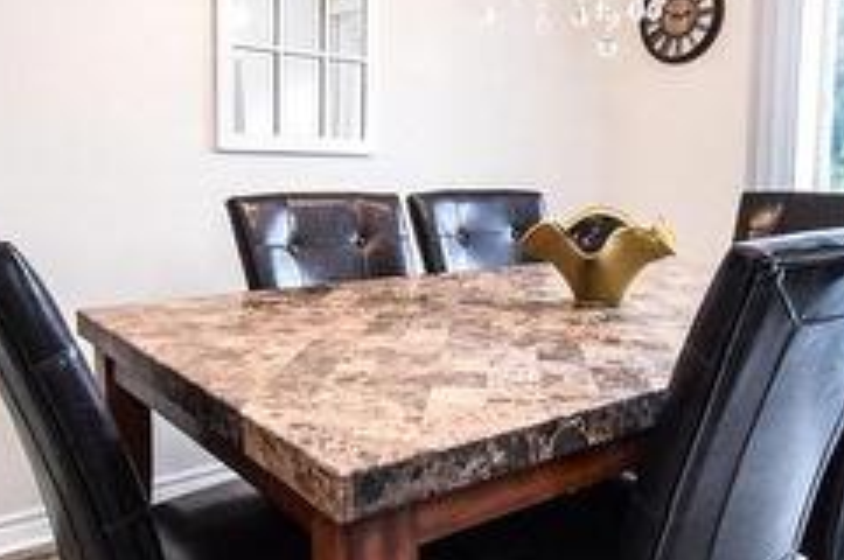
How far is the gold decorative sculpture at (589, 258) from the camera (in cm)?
168.3
